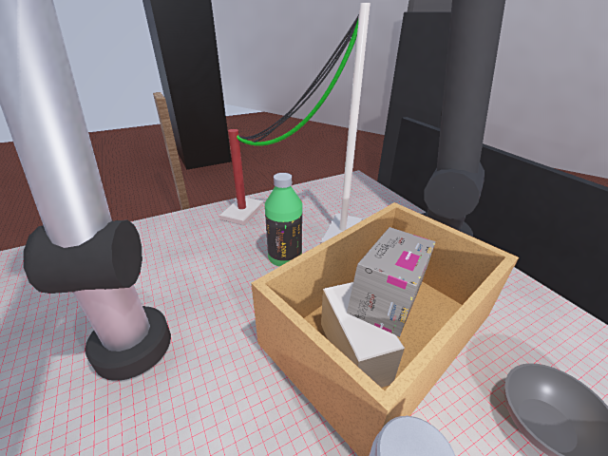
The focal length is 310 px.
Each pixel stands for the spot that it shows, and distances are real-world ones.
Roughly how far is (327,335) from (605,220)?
556 mm

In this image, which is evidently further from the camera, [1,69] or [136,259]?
[136,259]

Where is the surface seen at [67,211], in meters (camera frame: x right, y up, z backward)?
(-0.225, 0.016, -0.299)

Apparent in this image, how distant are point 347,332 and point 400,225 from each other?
0.800 ft

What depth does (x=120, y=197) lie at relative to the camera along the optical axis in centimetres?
254.8

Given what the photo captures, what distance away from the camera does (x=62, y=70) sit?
27.4 centimetres

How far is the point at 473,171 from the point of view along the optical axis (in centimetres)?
54.4

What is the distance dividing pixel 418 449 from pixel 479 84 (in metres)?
0.483

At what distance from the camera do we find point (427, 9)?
2.309 metres

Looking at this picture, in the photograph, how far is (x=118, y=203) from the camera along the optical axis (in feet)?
8.071

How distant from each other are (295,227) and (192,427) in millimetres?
317

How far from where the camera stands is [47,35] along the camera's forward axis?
10.20 inches

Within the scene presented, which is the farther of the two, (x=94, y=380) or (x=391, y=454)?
(x=94, y=380)

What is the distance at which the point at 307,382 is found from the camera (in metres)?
0.366

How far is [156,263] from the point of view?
590 millimetres

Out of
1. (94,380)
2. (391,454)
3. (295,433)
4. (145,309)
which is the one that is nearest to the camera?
(391,454)

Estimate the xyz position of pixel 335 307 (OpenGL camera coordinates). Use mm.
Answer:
(41, -102, -404)

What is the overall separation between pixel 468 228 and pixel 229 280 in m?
0.482

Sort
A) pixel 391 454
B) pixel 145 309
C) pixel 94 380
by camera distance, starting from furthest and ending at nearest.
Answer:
pixel 145 309 → pixel 94 380 → pixel 391 454

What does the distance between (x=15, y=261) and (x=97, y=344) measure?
13.46 inches

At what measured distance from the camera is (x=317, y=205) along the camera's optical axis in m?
0.774

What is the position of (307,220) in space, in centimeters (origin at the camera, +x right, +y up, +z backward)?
(0.8, 1.6, -71.7)

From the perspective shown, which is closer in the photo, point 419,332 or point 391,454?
point 391,454
